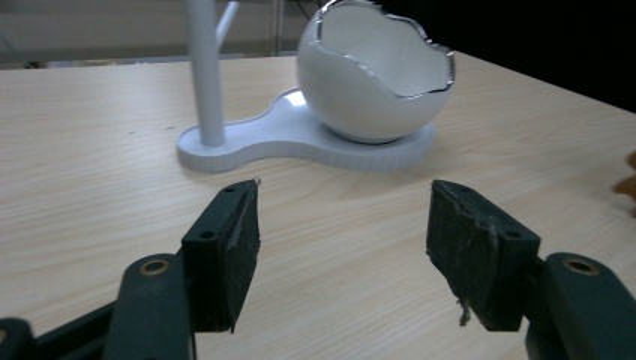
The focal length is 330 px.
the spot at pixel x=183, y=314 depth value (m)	0.054
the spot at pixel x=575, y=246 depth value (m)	0.229
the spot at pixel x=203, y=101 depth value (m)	0.242
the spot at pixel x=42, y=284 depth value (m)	0.162
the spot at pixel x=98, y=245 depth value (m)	0.185
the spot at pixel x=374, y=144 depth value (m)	0.291
